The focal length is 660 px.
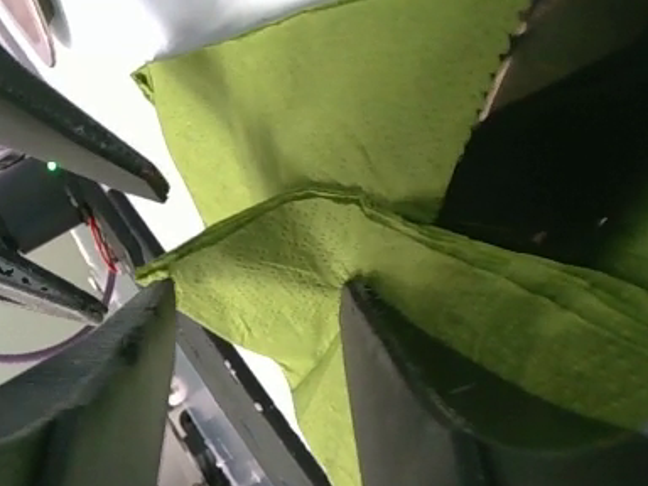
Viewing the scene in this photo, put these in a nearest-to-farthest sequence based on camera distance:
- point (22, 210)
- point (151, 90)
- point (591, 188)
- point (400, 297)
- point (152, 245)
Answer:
point (591, 188) → point (400, 297) → point (151, 90) → point (152, 245) → point (22, 210)

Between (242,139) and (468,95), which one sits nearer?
(468,95)

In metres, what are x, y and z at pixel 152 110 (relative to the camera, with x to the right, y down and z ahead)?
(-0.061, -0.047, 0.228)

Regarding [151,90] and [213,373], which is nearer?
[151,90]

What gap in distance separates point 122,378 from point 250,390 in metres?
0.28

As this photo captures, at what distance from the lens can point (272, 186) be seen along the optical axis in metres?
0.16

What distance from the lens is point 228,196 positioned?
189 millimetres

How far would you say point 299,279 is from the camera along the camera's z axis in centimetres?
15.5

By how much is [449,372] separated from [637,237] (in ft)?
0.10

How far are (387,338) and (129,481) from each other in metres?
0.04

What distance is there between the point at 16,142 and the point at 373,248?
10.6cm

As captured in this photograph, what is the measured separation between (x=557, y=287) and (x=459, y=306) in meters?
0.02

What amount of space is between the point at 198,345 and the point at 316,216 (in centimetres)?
30.3

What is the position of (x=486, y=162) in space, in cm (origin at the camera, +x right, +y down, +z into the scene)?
(2.2, -1.1, 9.0)

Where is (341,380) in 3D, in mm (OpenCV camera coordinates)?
(4, 34, 166)

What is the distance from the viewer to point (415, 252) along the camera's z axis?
113 millimetres

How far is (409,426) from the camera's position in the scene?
79 millimetres

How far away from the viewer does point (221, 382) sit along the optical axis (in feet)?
1.36

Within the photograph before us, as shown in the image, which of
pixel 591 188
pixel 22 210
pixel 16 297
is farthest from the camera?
pixel 22 210

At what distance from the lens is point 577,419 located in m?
0.07

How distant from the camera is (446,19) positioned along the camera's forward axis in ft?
0.27

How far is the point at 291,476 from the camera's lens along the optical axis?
384mm

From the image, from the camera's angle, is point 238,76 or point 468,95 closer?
point 468,95
